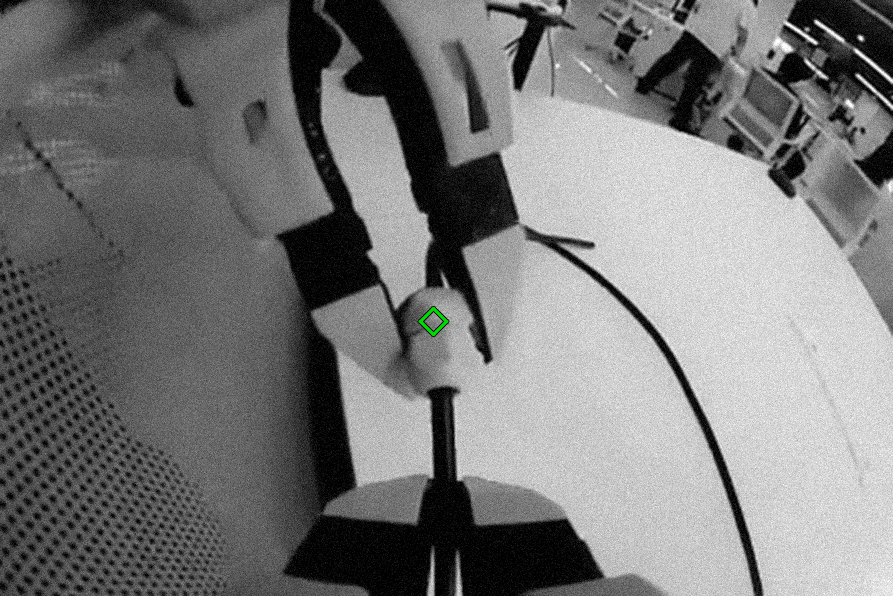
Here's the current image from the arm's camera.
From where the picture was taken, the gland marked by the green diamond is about 11cm away.
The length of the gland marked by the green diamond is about 3cm.
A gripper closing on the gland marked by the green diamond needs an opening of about 2cm.
